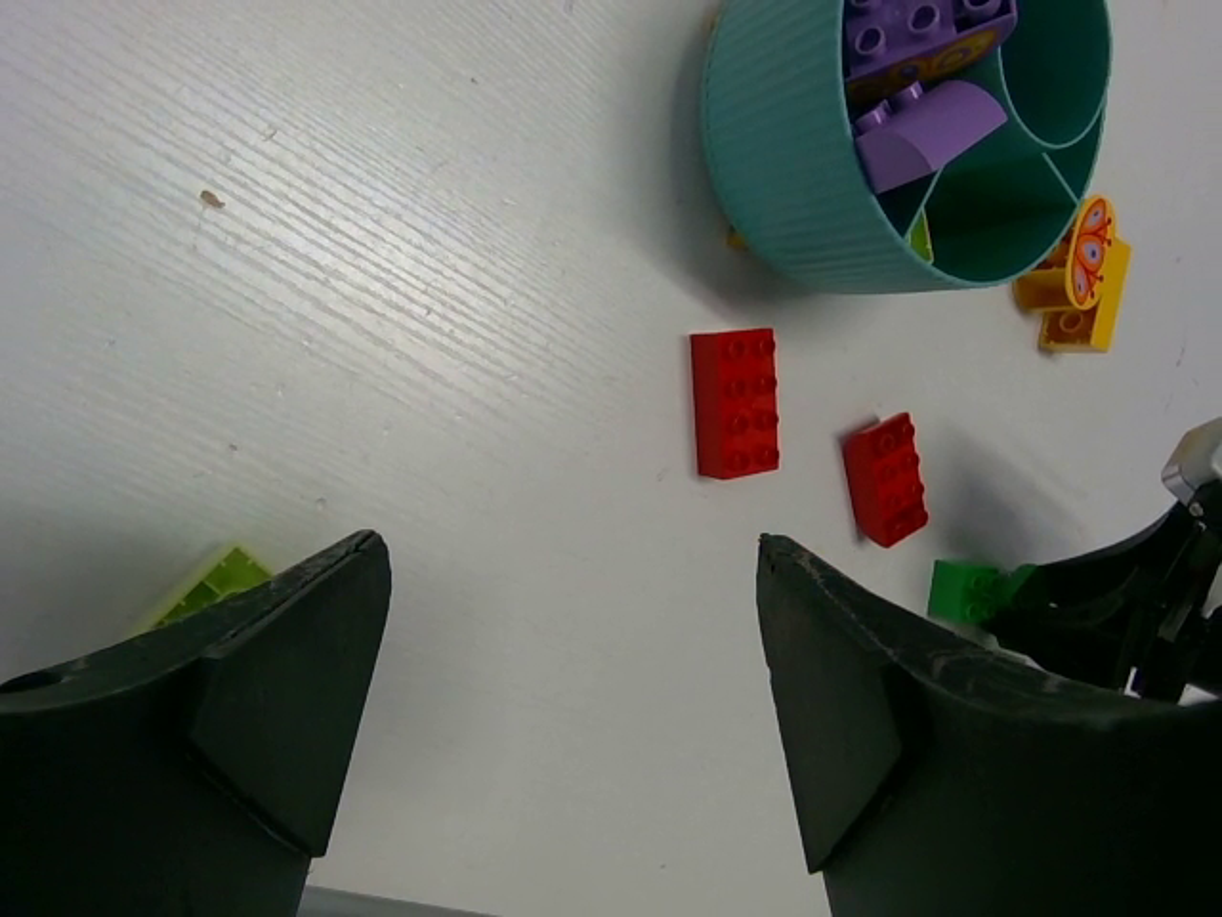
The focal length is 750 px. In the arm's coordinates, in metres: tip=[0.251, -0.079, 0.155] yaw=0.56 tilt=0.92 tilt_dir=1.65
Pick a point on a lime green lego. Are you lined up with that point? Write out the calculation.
Lime green lego: pixel (235, 574)
Going straight down, the gripper lands at: (378, 478)
Offset right in the picture: about -0.051 m
Offset up in the picture: about -0.026 m
Picture right, in the arm's axes = (cos(yaw), sin(yaw)) = (cos(0.56), sin(0.56)) = (0.847, 0.531)
Picture up, in the arm's axes = (-sin(yaw), cos(yaw)) = (-0.531, 0.847)
Move = offset right * picture right + offset up * picture up = -0.051 * (0.847, 0.531) + (-0.026) * (-0.531, 0.847) = (-0.029, -0.049) m
Target = tip + move = (0.251, -0.079) + (-0.029, -0.049) = (0.222, -0.128) m
Length of the move = sqrt((-0.029)^2 + (-0.049)^2) = 0.057 m
Lined up (within 0.02 m)? 0.057 >= 0.02, so no
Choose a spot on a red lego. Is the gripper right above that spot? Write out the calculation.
Red lego: pixel (736, 362)
Going straight down, the gripper lands at: (378, 478)
Offset right in the picture: about 0.145 m
Offset up in the picture: about 0.043 m
Picture right, in the arm's axes = (cos(yaw), sin(yaw)) = (cos(0.56), sin(0.56)) = (0.847, 0.531)
Picture up, in the arm's axes = (-sin(yaw), cos(yaw)) = (-0.531, 0.847)
Move = offset right * picture right + offset up * picture up = 0.145 * (0.847, 0.531) + 0.043 * (-0.531, 0.847) = (0.100, 0.113) m
Target = tip + move = (0.251, -0.079) + (0.100, 0.113) = (0.351, 0.034) m
Length of the move = sqrt(0.100^2 + 0.113^2) = 0.151 m
Lined up (within 0.02 m)? 0.151 >= 0.02, so no
